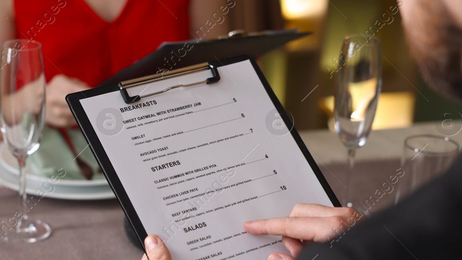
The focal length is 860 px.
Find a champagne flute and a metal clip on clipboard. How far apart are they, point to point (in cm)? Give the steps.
Champagne flute: at (22, 123), depth ≈ 93.5 cm
Metal clip on clipboard: at (165, 77), depth ≈ 83.5 cm
Offset across the image ≈ 16.2 cm
Depth offset = 93.5 − 83.5 = 10.0 cm
Distance = √(offset across the image² + depth offset²) = √(16.2² + 10.0²) = 19.0 cm
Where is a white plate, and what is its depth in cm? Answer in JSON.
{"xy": [38, 185], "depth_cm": 104.4}
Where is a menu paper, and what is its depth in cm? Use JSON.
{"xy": [210, 189], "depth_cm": 80.0}
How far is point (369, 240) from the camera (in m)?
0.59
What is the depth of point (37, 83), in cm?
92.8
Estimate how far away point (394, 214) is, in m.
0.60
